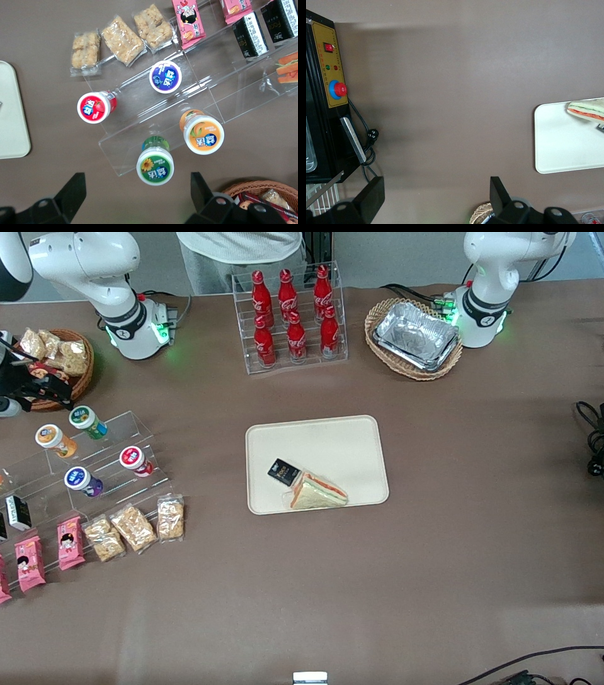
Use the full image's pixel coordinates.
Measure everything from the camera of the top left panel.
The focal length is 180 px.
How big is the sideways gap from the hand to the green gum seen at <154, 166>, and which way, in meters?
Should be 0.015 meters right.

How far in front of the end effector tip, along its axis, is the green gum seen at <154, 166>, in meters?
It's 0.099 meters.

